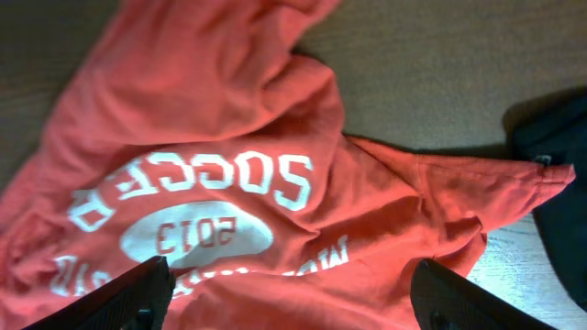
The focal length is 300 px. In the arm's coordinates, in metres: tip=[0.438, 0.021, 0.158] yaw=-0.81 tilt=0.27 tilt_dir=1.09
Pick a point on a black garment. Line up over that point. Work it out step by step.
Black garment: pixel (567, 234)
Spot straight below the gripper: (308, 175)
Offset right in the picture ≈ 0.213 m
Offset up in the picture ≈ -0.048 m
Picture right, in the arm's axes = (cos(yaw), sin(yaw)) = (cos(-0.81), sin(-0.81)) = (0.689, -0.724)
Picture up, in the arm's axes = (-sin(yaw), cos(yaw)) = (0.724, 0.689)
Move = offset right × picture right + offset up × picture up = 0.213 × (0.689, -0.724) + (-0.048) × (0.724, 0.689) = (0.112, -0.187) m
Target = tip + move = (0.438, 0.021) + (0.112, -0.187) = (0.550, -0.166) m
Distance to move = √(0.112² + (-0.187)²) = 0.218 m
Lined up before the move (within 0.02 m)? 0.218 ≥ 0.02, so no
